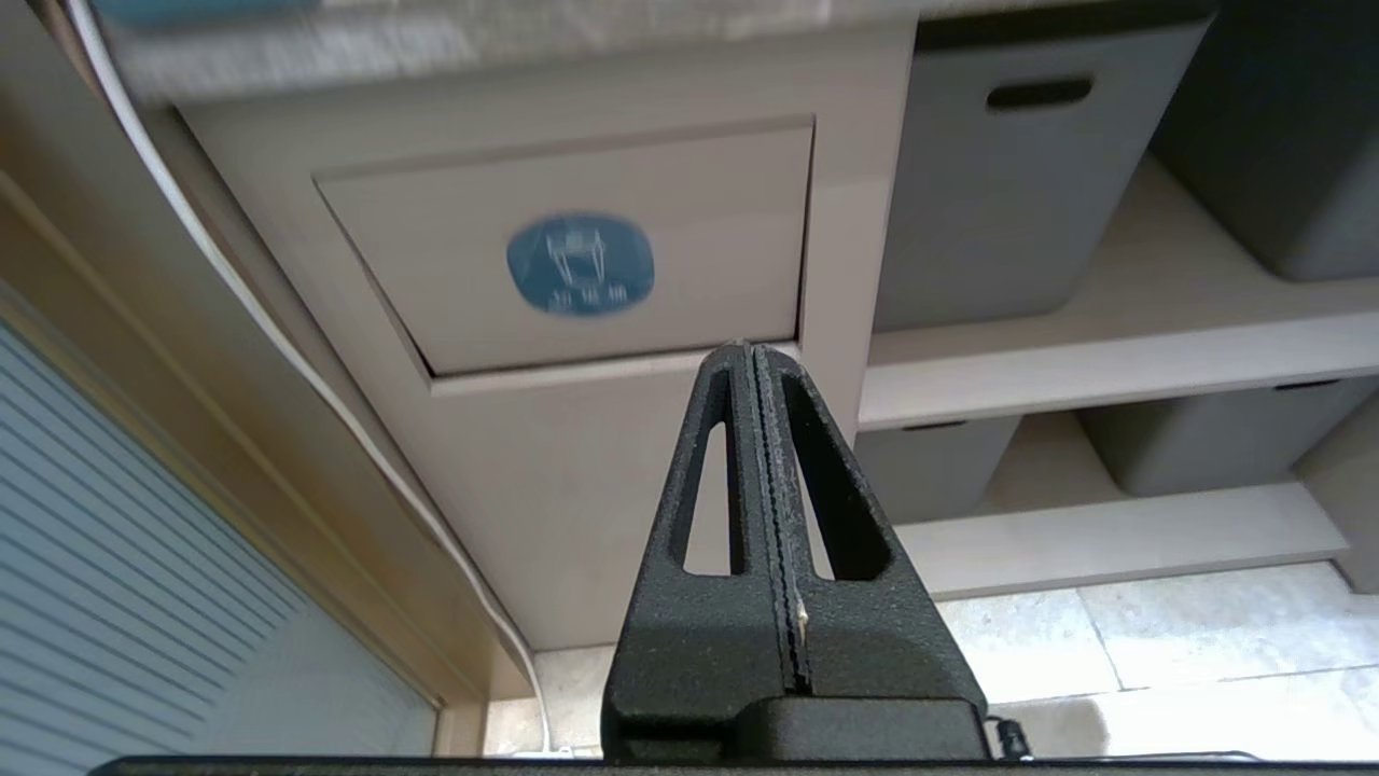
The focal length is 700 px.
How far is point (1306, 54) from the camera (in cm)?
63.7
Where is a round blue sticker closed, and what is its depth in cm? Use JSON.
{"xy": [581, 265], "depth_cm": 47.1}
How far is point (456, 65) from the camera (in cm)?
32.5
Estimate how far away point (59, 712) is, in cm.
36.9
